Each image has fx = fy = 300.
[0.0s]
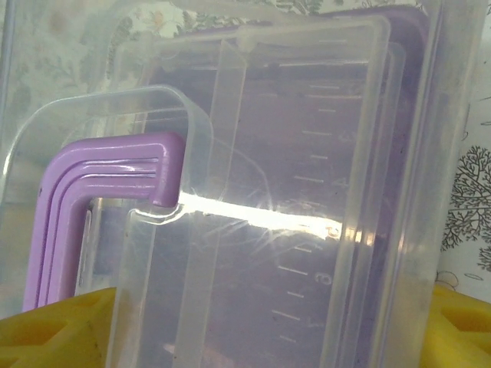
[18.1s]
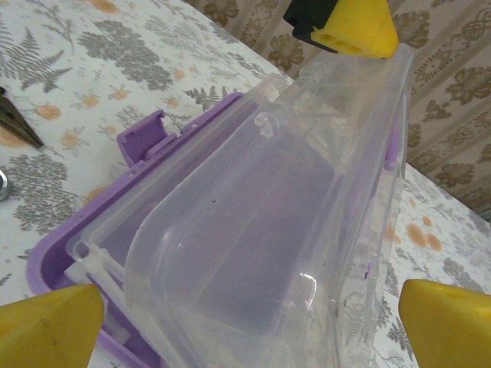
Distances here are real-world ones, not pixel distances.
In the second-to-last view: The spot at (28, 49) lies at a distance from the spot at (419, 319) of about 52.6 cm.
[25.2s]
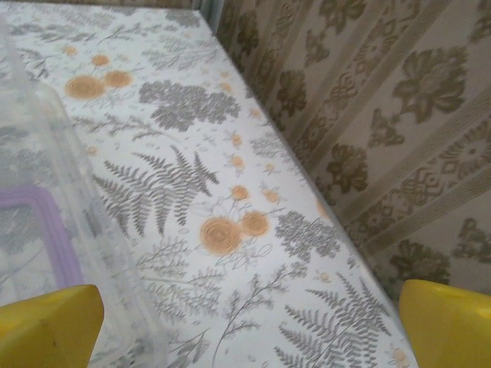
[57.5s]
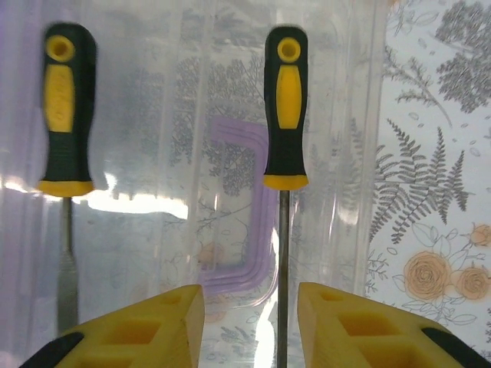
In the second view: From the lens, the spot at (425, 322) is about 8.2 cm away.
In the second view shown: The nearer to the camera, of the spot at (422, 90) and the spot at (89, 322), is the spot at (89, 322).
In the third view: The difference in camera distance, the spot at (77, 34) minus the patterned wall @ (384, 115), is 7.6 cm.
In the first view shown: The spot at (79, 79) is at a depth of 34.2 cm.
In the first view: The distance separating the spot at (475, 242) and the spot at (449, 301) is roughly 10.8 cm.
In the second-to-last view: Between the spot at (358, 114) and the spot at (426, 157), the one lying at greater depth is the spot at (358, 114).
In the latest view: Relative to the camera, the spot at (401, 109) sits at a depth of 23.8 cm.
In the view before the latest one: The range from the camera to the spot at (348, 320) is 29.3 cm.
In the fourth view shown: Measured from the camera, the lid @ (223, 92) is 22.7 cm away.
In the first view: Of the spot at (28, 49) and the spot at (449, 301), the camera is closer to the spot at (449, 301).
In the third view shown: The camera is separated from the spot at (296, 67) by 41.5 cm.
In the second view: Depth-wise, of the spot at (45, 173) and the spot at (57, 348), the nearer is the spot at (57, 348).
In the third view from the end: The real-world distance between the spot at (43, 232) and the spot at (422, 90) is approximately 58.2 cm.
